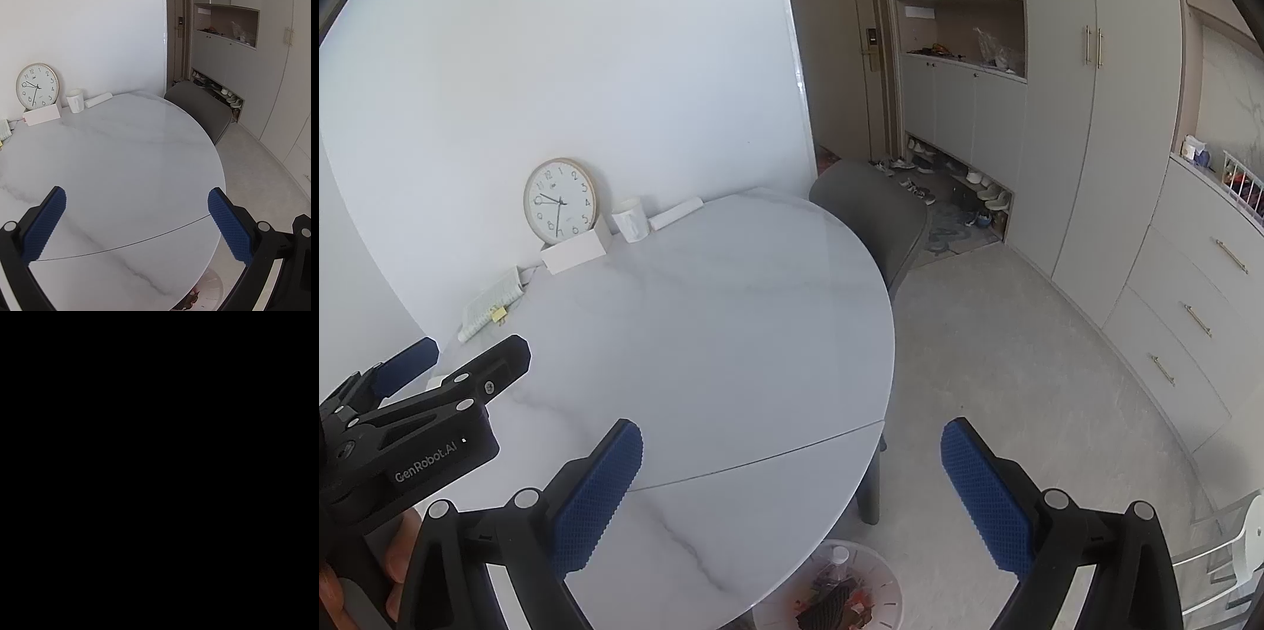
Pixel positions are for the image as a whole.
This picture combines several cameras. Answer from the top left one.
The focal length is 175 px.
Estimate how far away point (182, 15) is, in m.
2.12
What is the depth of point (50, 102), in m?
0.81
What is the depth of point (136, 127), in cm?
69.4
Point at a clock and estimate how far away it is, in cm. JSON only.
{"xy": [37, 86], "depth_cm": 75.9}
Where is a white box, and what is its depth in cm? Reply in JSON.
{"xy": [42, 115], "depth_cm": 78.0}
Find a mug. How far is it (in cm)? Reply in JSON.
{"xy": [75, 101], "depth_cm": 79.5}
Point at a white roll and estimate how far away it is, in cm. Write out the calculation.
Location: (98, 99)
Edges: (84, 105), (112, 95)
Size in pixels = sqrt((112 - 84)^2 + (105 - 95)^2) = 30 px
True size ≈ 15.6 cm
Distance from the camera = focal length * true size / size in pixels = 175 * 15.6 / 30 = 91.0 cm
